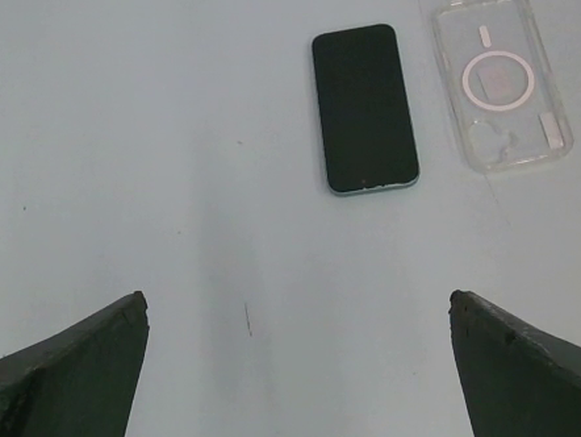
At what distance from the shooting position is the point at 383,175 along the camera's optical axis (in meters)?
0.389

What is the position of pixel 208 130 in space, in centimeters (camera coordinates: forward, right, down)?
(43.8, -6.9, -7.3)

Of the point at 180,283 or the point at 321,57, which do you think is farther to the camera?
the point at 321,57

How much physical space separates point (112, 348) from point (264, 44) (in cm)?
38.0

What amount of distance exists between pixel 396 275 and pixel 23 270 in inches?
12.02

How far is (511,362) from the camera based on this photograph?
0.106m

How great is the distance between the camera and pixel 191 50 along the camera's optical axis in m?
0.467

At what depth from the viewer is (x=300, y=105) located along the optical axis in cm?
43.0

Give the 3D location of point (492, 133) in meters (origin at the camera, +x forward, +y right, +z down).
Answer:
(0.392, 0.155, -0.065)

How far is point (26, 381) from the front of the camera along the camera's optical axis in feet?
0.290

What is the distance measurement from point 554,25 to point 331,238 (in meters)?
0.248

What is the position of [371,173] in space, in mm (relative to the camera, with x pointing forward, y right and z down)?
(392, 62, -34)

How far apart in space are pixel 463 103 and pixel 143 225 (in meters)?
0.273

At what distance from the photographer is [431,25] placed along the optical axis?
0.431 metres

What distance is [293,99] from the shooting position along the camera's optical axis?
43.3 centimetres

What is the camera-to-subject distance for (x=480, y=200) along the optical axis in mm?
378

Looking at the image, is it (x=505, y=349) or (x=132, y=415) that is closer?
(x=505, y=349)

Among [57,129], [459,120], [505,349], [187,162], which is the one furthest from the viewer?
[57,129]

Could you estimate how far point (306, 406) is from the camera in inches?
13.97

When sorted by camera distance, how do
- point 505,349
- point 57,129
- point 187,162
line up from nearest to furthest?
1. point 505,349
2. point 187,162
3. point 57,129

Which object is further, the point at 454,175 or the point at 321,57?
the point at 321,57

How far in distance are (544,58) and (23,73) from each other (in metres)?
0.460

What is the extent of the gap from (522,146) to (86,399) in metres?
0.366
